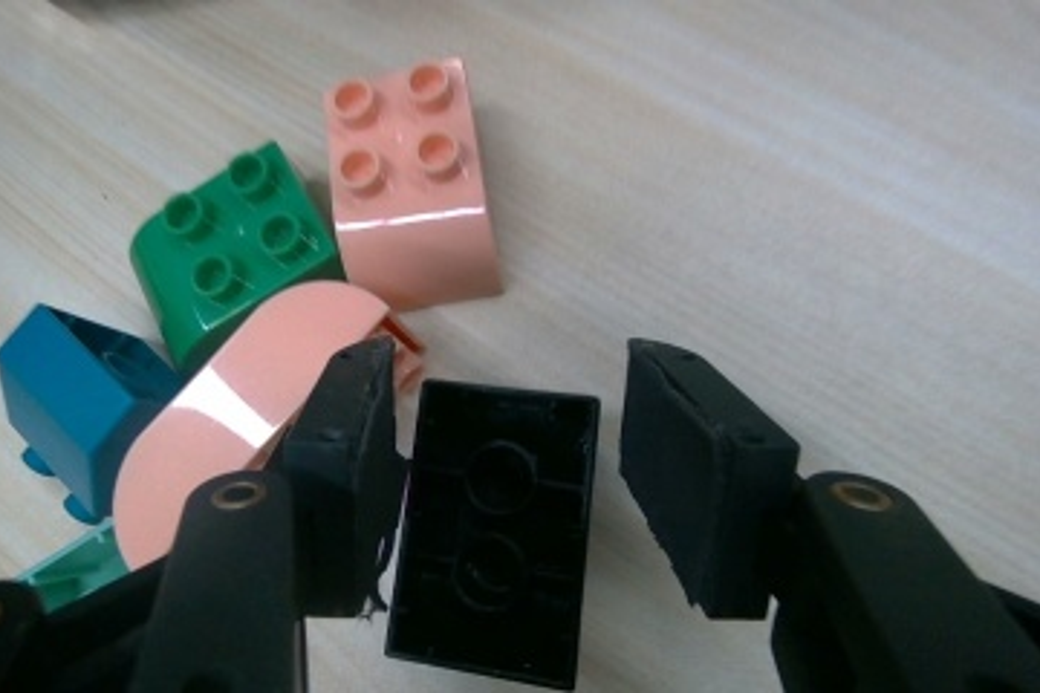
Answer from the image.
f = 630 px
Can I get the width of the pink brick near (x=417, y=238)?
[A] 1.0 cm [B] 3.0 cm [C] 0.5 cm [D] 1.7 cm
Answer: B
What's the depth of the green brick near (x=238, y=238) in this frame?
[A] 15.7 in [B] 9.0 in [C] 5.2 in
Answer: C
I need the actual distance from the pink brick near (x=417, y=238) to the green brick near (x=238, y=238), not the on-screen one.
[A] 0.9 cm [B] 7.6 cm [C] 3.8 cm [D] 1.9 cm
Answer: C
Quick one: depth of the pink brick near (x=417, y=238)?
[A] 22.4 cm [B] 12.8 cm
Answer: B
